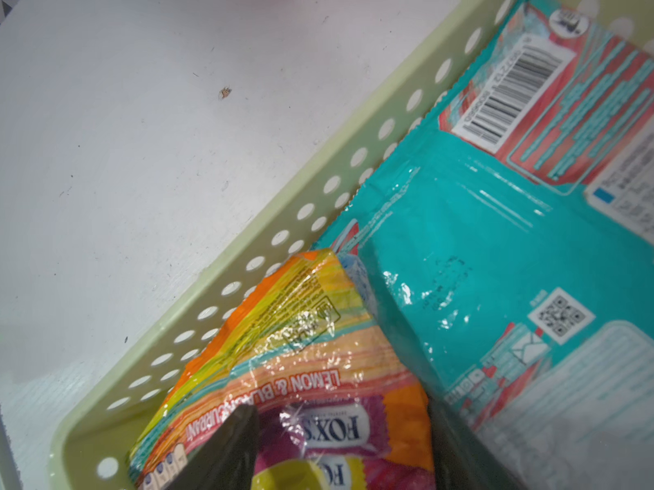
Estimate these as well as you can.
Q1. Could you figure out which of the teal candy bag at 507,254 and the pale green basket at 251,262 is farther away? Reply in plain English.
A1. The farther one is the pale green basket.

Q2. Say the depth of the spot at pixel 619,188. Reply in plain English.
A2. 9.0 centimetres, roughly.

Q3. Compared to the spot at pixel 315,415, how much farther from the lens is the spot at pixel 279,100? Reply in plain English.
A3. The spot at pixel 279,100 is farther by 12.0 centimetres.

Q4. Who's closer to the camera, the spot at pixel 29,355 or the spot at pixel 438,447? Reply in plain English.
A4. The spot at pixel 438,447 sits closer.

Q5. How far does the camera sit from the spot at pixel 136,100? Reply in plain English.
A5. 25.3 centimetres or so.

